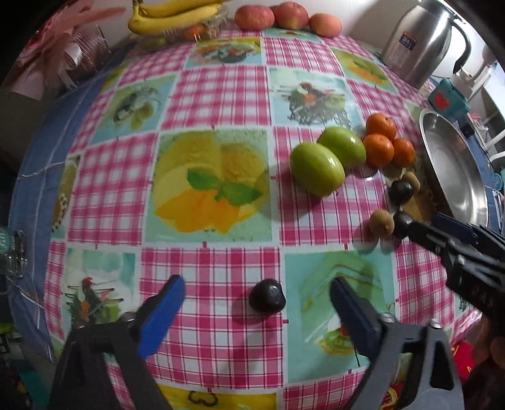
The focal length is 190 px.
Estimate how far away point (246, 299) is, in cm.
14.7
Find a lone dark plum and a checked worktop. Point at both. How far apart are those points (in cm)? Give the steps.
Lone dark plum: pixel (267, 296), depth ≈ 13.1 cm
Checked worktop: pixel (221, 95), depth ≈ 19.5 cm
Difference across the image ≈ 21.3 cm
Depth difference = 19.5 - 13.1 = 6.4 cm
Straight-line distance = √(difference across the image² + depth difference²) = √(21.3² + 6.4²) = 22.2 cm
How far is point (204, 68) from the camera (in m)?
0.206
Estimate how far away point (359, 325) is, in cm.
6.5
